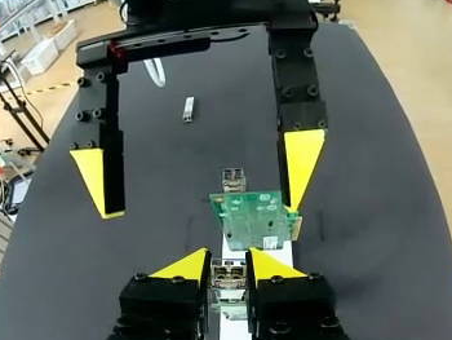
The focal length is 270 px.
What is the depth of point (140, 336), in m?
0.061
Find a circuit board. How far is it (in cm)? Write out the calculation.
Location: (257, 220)
Edges: (219, 222), (299, 219)
Span in pixels = sqrt((299 - 219)^2 + (222 - 219)^2) = 80 px
Physical span ≈ 6.5 cm
Depth = focal length * physical span / span in pixels = 270 * 6.5 / 80 = 21.9 cm
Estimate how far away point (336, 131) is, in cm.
39.8
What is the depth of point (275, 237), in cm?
24.3
